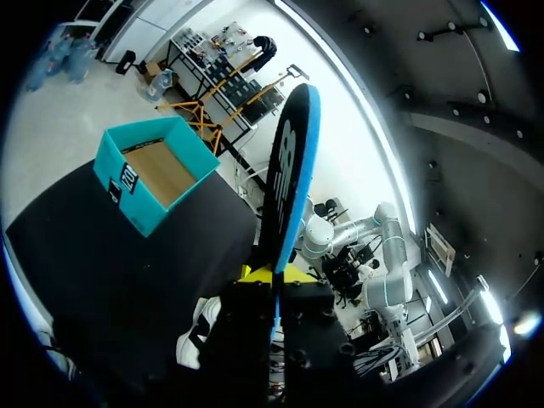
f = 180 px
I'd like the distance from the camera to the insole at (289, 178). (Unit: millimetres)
The insole at (289, 178) sits 92 millimetres from the camera.
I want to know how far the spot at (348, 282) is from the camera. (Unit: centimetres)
The spot at (348, 282) has a depth from the camera of 285.0 centimetres.
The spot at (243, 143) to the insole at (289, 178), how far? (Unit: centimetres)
The direct distance between the spot at (243, 143) and the insole at (289, 178) works out to 337.2 centimetres.
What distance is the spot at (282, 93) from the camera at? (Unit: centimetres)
From where the picture was taken, the spot at (282, 93) is about 269.0 centimetres away.
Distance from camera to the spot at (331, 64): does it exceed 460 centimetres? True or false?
False.
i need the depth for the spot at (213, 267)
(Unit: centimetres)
Along the camera's viewing axis, the spot at (213, 267) is 57.5 centimetres out.
